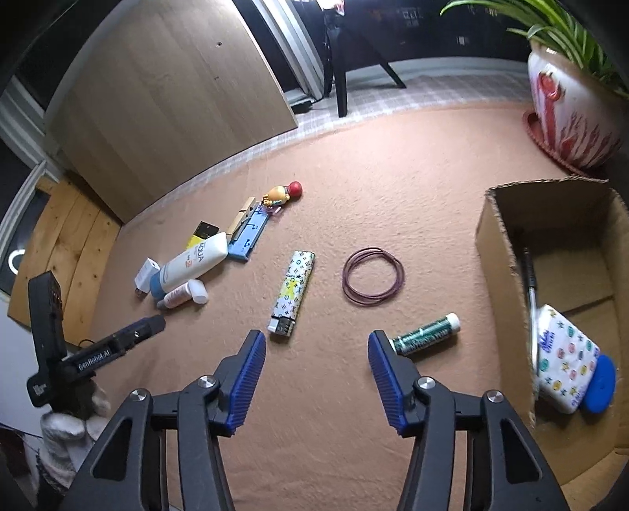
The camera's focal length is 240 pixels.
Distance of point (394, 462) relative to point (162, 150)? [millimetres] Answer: roughly 597 millimetres
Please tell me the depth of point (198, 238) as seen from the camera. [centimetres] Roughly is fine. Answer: Roughly 33 centimetres from the viewpoint.
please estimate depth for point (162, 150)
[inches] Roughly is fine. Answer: Close to 15 inches.
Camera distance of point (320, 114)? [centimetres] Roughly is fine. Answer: Roughly 36 centimetres.
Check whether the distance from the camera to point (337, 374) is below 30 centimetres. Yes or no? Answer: Yes
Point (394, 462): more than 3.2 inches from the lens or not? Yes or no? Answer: Yes
